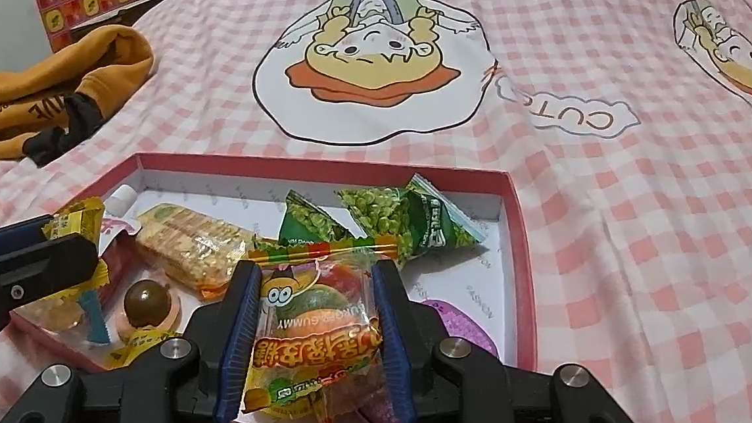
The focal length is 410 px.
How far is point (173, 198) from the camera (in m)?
0.302
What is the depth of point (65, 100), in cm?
41.2
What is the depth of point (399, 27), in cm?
49.4
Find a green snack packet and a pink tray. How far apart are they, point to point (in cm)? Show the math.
Green snack packet: at (414, 214), depth ≈ 20.3 cm
Pink tray: at (242, 190), depth ≈ 28.8 cm
Difference across the image ≈ 10.4 cm
Depth difference = 28.8 − 20.3 = 8.5 cm
Straight-line distance = √(difference across the image² + depth difference²) = √(10.4² + 8.5²) = 13.4 cm
